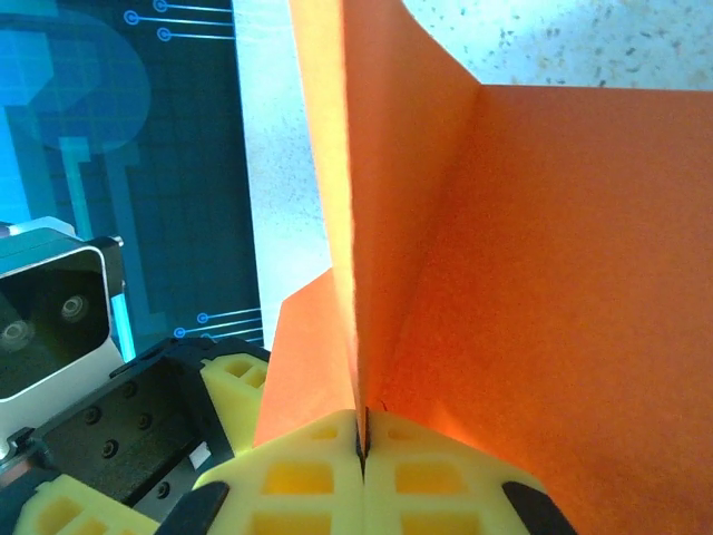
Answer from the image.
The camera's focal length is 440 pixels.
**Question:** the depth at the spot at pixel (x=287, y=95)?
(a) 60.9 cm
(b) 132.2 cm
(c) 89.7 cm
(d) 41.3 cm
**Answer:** d

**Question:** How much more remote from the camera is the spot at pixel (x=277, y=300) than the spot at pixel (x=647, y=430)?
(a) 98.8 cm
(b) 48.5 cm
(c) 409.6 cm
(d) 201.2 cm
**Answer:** b

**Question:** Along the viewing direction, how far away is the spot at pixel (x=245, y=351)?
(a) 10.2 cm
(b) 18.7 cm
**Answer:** b

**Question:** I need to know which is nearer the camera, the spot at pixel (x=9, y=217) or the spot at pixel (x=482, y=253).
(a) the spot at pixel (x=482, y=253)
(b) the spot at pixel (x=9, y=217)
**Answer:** a

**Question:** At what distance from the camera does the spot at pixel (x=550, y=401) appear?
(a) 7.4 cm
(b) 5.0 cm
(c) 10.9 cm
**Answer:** c

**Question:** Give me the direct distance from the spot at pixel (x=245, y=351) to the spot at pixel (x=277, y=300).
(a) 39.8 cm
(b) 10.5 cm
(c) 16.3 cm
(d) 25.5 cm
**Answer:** a

